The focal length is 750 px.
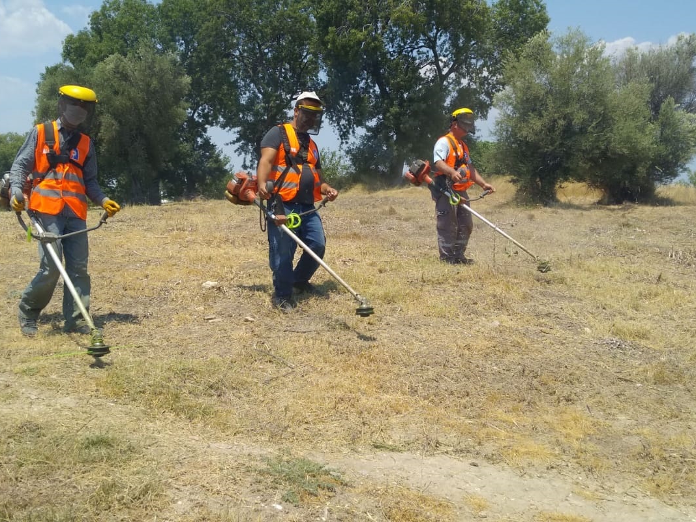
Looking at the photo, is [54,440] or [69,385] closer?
[54,440]

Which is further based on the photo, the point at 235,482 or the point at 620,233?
the point at 620,233

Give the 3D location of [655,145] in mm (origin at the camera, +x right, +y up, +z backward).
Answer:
(8234, 3083, -20375)

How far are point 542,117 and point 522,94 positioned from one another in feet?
2.58

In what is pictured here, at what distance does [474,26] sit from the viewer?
98.7 feet

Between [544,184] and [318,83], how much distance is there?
1698 centimetres

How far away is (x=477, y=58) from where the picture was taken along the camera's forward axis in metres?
32.2

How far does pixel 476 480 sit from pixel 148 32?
35735mm

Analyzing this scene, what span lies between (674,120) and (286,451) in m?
19.8

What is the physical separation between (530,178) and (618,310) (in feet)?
41.4

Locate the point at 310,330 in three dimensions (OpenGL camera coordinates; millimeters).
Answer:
(-348, -635, -6864)

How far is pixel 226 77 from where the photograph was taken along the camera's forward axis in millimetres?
36085

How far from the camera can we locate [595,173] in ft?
65.7

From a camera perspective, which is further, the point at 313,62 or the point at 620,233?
the point at 313,62

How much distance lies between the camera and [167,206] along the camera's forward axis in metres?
19.6

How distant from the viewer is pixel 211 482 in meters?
3.92

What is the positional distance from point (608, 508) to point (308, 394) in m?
2.16

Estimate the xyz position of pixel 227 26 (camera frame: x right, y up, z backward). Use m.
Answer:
(-5.62, 10.91, -34.78)

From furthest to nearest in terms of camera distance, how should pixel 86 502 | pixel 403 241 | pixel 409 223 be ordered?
pixel 409 223 > pixel 403 241 > pixel 86 502

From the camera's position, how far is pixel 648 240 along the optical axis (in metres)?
13.3

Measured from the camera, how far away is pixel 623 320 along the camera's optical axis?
25.4 ft

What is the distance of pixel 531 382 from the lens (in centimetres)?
602

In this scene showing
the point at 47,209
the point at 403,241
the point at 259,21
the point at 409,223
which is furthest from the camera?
the point at 259,21
